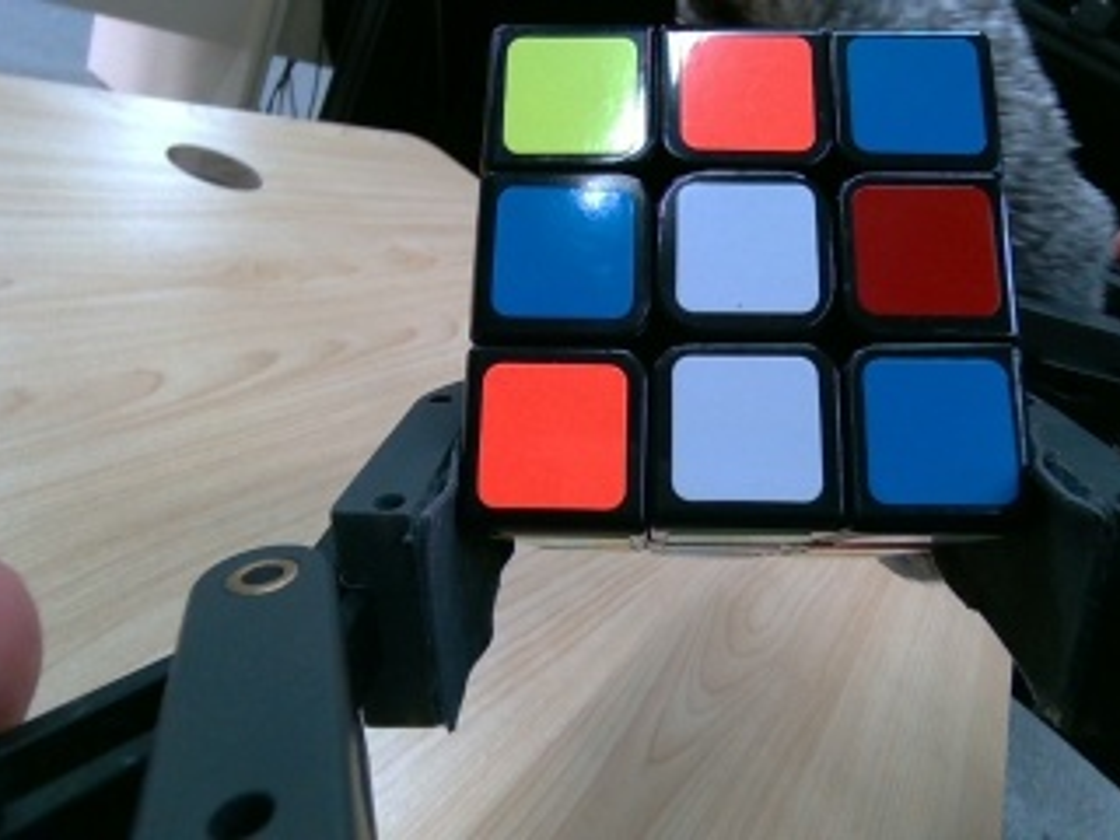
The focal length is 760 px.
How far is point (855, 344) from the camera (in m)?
0.087
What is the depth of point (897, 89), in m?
0.090
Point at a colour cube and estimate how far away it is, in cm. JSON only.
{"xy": [743, 358], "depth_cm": 8.4}
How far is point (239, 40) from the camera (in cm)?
165.7
